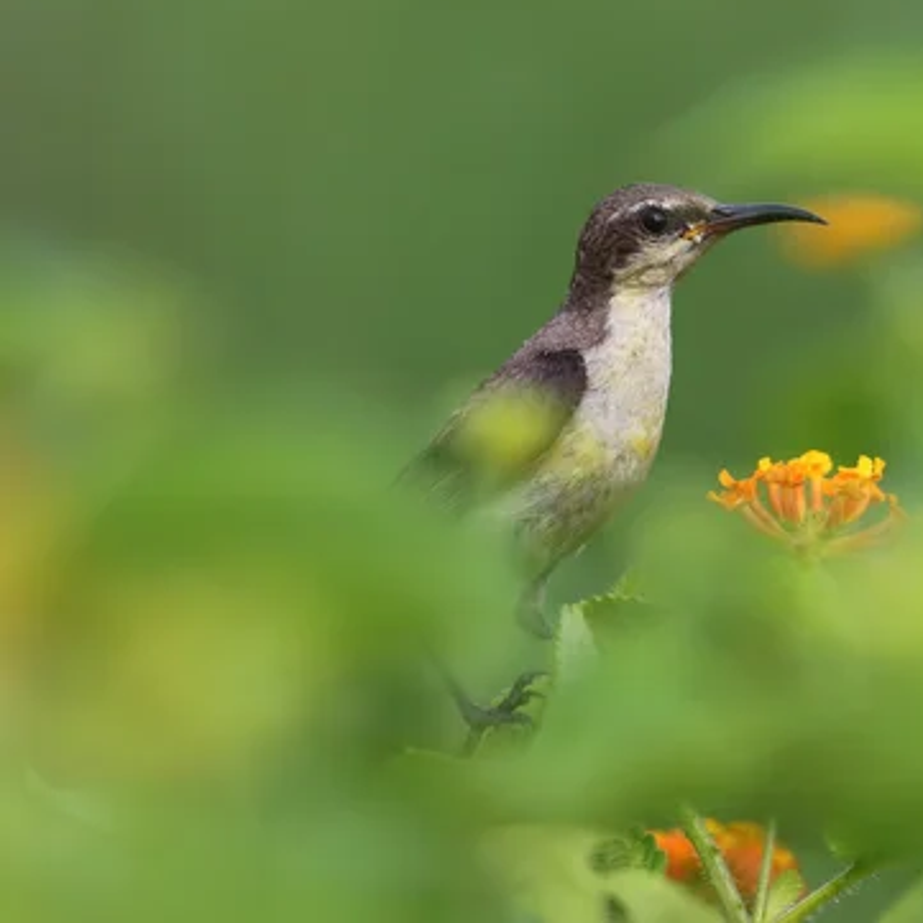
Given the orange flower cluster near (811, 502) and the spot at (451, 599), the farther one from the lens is the orange flower cluster near (811, 502).
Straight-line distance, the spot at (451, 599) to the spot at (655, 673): 3.5 centimetres.
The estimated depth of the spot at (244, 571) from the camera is 43.0 centimetres.
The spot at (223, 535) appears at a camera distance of 42.6 centimetres.
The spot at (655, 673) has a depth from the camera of 45.6 centimetres.
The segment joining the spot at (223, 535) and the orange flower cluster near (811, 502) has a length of 16.2 centimetres.
